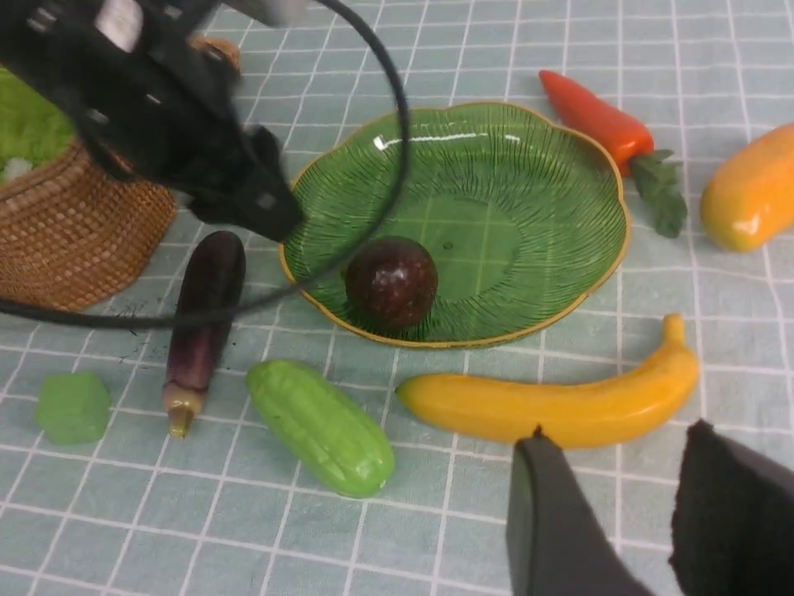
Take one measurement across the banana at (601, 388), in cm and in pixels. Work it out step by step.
Real span ≈ 15.4 cm
Opposite edges: (443, 428), (698, 365)
Span in the image = √((698 - 443)² + (428 - 365)²) = 263 px
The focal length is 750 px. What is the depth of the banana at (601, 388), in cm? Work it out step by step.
Depth = focal length · real span / span in the image = 750 · 15.4 / 263 = 43.9 cm
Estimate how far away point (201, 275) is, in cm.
55.4
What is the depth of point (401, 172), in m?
0.597
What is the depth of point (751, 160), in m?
0.514
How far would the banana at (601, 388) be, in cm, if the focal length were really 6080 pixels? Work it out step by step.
Depth = focal length · real span / span in the image = 6080 · 15.4 / 263 = 356.0 cm
